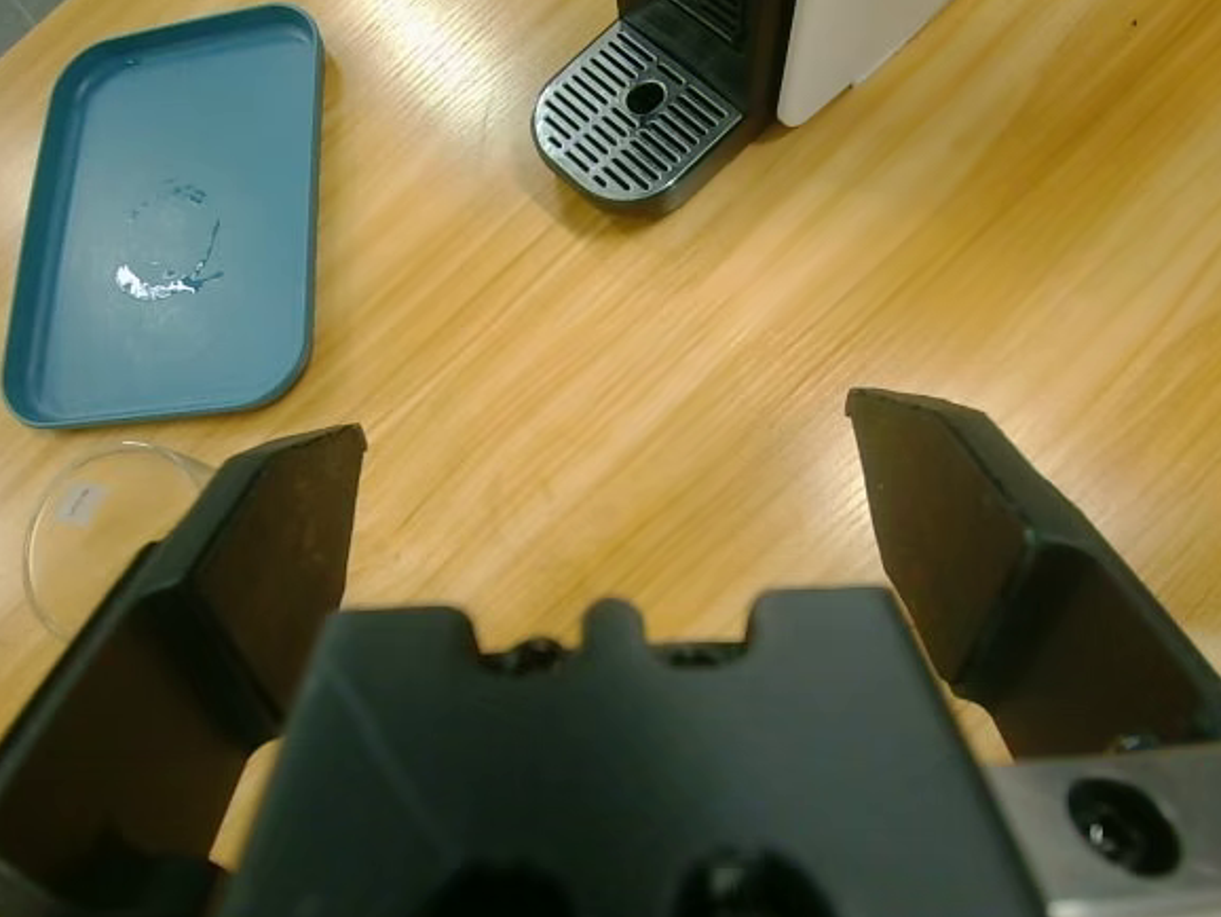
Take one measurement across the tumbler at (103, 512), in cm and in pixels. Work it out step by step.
True size ≈ 10.0 cm
Opposite edges: (27, 596), (166, 445)
Size in the image = √((166 − 27)² + (596 − 445)²) = 205 px
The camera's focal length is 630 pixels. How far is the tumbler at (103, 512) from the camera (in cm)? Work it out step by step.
Distance from the camera = focal length × true size / size in the image = 630 × 10.0 / 205 = 30.7 cm
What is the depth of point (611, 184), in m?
0.285
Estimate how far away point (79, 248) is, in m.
0.345
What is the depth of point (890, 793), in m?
0.043
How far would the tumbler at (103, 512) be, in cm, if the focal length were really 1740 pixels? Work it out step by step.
Distance from the camera = focal length × true size / size in the image = 1740 × 10.0 / 205 = 84.9 cm
